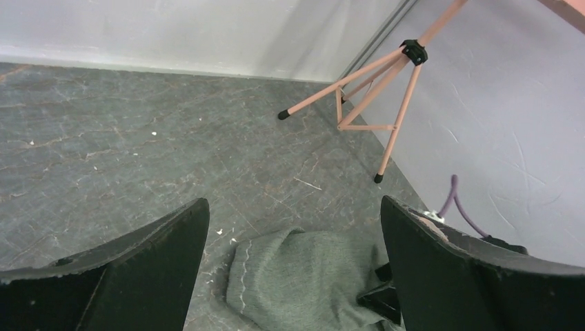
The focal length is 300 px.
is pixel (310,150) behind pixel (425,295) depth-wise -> yep
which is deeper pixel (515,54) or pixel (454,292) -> pixel (515,54)
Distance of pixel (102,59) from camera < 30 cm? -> nope
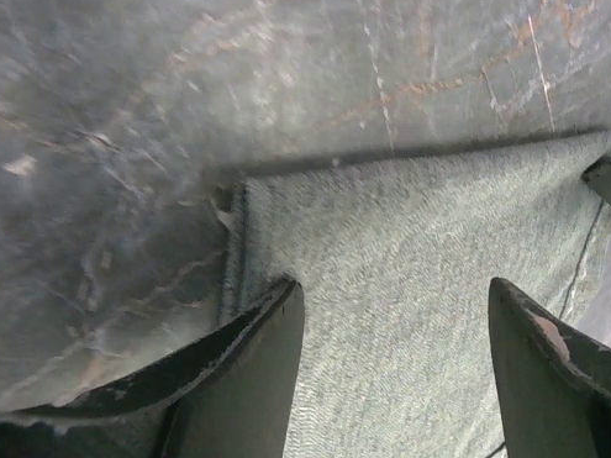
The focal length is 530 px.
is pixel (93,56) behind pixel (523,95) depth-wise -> nope
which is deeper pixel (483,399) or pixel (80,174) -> pixel (483,399)
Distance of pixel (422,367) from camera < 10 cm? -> nope
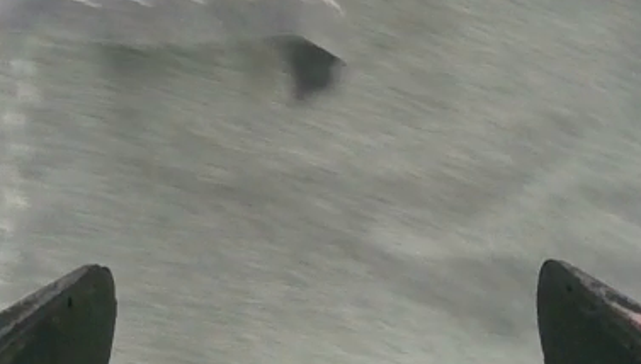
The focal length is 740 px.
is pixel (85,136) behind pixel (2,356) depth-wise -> yep
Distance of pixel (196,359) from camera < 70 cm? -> yep
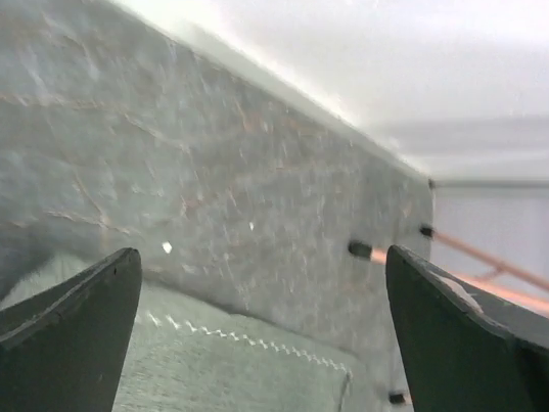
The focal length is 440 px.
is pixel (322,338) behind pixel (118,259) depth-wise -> yep
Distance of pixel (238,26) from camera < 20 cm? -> nope
